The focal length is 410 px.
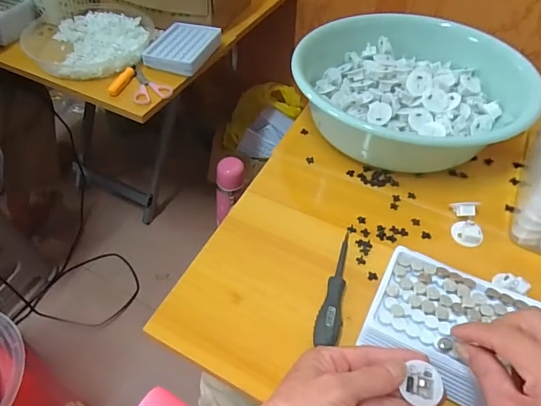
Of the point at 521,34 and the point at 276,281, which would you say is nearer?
the point at 276,281

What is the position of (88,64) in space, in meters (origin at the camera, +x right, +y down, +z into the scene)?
(-0.315, -0.241, 0.675)

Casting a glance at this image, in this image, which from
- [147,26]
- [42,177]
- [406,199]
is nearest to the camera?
[406,199]

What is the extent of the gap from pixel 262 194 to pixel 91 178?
78.0 centimetres

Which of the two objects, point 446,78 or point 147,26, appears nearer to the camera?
point 446,78

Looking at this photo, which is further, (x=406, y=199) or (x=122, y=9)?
(x=122, y=9)

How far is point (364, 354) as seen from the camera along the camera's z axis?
0.34 metres

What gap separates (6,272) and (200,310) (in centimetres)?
61.2

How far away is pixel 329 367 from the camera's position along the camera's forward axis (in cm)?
32.7

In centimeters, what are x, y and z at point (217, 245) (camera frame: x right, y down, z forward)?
(-6.1, 4.9, 45.9)

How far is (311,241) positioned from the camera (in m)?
0.47

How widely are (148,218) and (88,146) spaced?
10.45 inches

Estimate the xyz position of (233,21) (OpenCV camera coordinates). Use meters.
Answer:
(-0.077, -0.365, 0.820)

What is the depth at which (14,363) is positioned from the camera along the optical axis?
55.4 centimetres

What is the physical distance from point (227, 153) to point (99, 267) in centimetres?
44.7

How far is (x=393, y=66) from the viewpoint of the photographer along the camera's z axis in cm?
61.6

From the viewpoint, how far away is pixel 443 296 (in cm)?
38.4

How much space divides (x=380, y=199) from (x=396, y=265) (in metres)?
0.14

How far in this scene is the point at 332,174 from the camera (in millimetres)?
551

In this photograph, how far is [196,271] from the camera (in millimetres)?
438

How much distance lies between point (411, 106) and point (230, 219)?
11.55 inches

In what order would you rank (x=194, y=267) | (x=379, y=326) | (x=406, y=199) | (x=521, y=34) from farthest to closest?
(x=521, y=34), (x=406, y=199), (x=194, y=267), (x=379, y=326)

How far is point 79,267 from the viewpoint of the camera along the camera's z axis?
96.4 cm
